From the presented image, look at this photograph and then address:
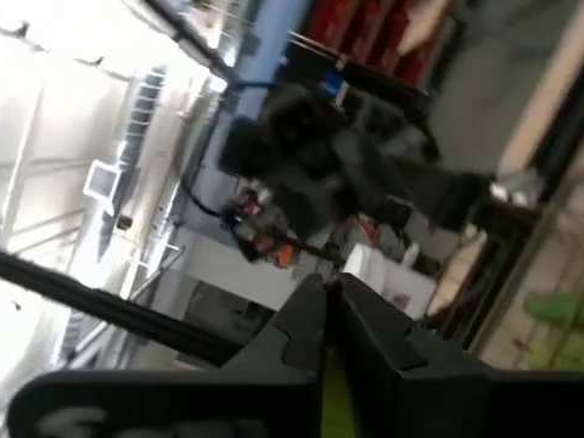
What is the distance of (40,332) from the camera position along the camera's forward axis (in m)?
3.556

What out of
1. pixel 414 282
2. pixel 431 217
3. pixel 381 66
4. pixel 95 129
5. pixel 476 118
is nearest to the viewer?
pixel 431 217

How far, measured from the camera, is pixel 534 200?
22.03 inches

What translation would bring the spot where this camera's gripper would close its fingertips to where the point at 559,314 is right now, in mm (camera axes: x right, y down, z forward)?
(279, 84, 313)

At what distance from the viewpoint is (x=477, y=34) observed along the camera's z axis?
364.8cm

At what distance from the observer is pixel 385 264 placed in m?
2.240

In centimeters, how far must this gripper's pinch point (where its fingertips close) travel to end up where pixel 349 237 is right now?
272.3

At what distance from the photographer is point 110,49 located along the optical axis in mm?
3297

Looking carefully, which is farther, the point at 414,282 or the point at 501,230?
the point at 414,282

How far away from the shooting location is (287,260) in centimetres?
264.7

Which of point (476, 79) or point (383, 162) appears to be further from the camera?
point (476, 79)

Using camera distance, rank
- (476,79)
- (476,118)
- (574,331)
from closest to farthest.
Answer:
(574,331)
(476,118)
(476,79)

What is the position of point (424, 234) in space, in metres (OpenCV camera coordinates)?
(0.990, 0.115, 2.955)

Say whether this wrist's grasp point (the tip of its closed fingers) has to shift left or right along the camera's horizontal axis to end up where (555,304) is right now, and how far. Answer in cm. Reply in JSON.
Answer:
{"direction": "right", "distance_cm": 28.3}

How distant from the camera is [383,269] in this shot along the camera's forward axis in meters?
2.229

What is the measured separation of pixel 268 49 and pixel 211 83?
0.756 meters

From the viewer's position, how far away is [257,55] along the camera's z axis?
446.9 centimetres

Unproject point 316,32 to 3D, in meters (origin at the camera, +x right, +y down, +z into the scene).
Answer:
(0.258, -1.939, 4.075)

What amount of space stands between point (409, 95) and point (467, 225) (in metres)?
3.857

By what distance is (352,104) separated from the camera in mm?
4139

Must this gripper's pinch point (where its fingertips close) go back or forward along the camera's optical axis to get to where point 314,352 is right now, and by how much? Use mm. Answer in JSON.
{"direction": "back", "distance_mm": 47}

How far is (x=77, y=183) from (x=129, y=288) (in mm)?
1414

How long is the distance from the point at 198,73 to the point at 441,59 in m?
2.608

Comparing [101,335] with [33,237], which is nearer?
[33,237]

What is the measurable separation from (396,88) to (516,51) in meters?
1.403

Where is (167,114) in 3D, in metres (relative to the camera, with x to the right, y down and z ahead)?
(-1.348, -1.124, 4.229)

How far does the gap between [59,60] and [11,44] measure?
0.433 m
